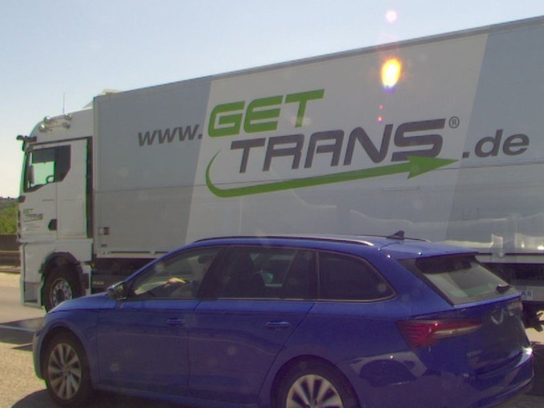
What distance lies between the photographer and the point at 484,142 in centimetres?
690

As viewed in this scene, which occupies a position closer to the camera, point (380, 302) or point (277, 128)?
point (380, 302)

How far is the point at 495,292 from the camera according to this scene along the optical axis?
417cm

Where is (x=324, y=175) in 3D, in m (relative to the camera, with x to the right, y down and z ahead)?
(0.67, -0.34, 8.20)

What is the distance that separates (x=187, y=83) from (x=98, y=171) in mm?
2307

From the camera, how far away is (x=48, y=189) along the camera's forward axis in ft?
38.9

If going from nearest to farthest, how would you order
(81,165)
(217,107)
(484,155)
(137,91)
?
(484,155)
(217,107)
(137,91)
(81,165)

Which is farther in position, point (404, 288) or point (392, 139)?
point (392, 139)

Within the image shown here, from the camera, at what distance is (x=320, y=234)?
5.55m

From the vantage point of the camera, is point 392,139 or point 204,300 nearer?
point 204,300

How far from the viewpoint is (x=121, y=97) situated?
10.7m

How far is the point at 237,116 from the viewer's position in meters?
9.17

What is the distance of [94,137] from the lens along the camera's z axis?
11004 millimetres

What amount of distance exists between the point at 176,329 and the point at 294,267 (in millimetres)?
1114

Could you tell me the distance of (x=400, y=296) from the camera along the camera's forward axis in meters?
4.06

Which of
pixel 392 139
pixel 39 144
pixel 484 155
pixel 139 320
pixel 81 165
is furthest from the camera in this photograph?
pixel 39 144

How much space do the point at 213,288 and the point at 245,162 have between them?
4219mm

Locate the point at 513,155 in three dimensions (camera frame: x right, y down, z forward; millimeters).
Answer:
(2564, -495, 6707)

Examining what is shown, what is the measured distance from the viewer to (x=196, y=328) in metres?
4.91

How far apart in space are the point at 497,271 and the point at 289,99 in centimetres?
447

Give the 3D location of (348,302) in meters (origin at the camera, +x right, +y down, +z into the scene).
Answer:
(0.50, 0.61, 4.19)

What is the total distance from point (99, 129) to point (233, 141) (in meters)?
2.98

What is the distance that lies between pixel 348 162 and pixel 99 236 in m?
4.84
